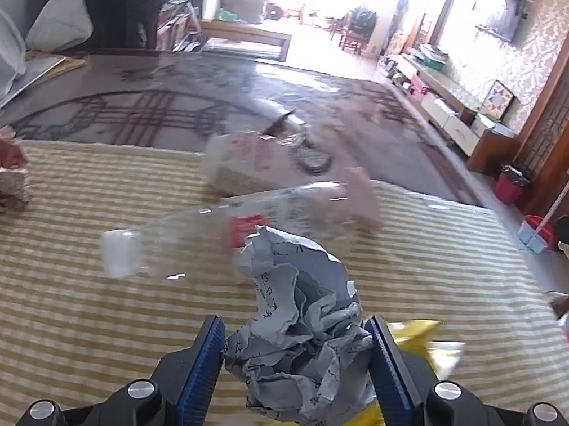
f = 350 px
Q1. For the paper wad seen at (x=300, y=339), is its width over 0.02 m? Return a boolean.
A1. true

Q2. What distance separates the pink carton seen at (x=249, y=165) from the paper wad seen at (x=300, y=339)? Answer in a sentence.
A2. The 3D distance between the pink carton seen at (x=249, y=165) and the paper wad seen at (x=300, y=339) comes to 0.198 m.

Q3. Looking at this photo, what's the depth of the bottle seen at (x=227, y=232)? Answer in a sentence.
A3. Relative to the camera, the bottle seen at (x=227, y=232) sits at a depth of 0.210 m.

Q4. Find the distance between the paper wad seen at (x=300, y=339) and the camera. Answer in a sentence.
A4. The range from the camera to the paper wad seen at (x=300, y=339) is 0.096 m.

Q5. Depth estimate for the pink carton seen at (x=249, y=165), please. Answer in a sentence.
A5. The pink carton seen at (x=249, y=165) appears at a camera distance of 0.270 m.

